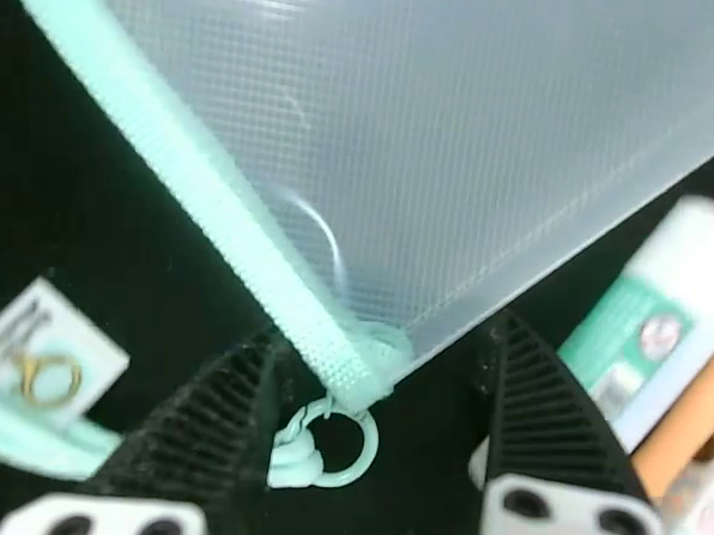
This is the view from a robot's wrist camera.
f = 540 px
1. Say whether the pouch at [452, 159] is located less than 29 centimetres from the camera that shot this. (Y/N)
Y
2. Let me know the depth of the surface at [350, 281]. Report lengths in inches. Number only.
5.7
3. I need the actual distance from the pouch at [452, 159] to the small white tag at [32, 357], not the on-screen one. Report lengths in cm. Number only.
11.8
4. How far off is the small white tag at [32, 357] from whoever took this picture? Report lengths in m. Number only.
0.139
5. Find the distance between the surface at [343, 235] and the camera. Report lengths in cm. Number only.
14.4
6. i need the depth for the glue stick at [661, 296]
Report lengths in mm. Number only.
132
